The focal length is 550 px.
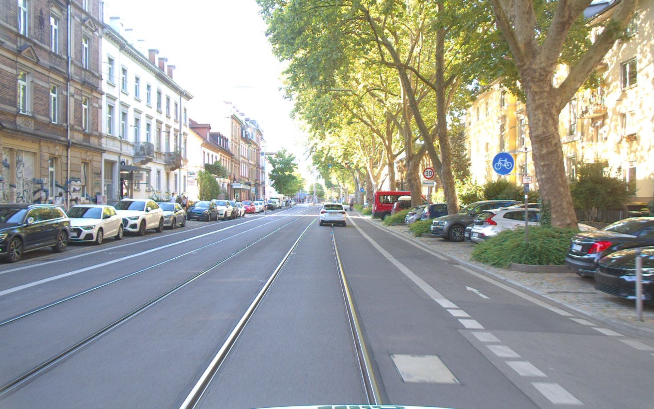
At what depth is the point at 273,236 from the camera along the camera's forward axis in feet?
80.3

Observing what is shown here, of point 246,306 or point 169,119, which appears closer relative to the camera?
point 246,306

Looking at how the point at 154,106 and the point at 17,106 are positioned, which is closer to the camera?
the point at 17,106

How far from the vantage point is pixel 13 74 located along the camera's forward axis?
26.1m

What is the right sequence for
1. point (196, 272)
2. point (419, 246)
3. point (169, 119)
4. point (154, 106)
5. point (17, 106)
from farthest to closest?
point (169, 119) > point (154, 106) > point (17, 106) > point (419, 246) > point (196, 272)

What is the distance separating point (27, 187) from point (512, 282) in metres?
25.2

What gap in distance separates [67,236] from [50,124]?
14008mm

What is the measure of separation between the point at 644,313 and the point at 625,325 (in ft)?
3.33

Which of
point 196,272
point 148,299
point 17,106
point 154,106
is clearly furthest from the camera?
point 154,106

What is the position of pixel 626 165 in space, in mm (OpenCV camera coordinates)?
(16983, -1967, 31790)

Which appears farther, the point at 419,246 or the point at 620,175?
the point at 620,175

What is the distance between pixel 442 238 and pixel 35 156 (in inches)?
835

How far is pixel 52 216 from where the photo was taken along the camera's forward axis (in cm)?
1725

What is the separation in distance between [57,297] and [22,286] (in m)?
2.03

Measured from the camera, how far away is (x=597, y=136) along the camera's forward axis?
35.2 meters

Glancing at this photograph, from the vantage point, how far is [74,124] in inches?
1272

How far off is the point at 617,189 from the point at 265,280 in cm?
2156

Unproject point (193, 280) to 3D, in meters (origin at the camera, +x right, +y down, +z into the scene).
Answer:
(-2.72, 1.48, 10.78)

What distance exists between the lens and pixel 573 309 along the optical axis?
30.3 feet

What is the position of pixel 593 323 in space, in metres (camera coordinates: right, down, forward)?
(3.74, 1.66, 7.86)

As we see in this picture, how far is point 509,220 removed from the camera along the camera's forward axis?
18181 millimetres

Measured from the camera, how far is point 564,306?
940 centimetres

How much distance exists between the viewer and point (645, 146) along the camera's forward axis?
29675mm
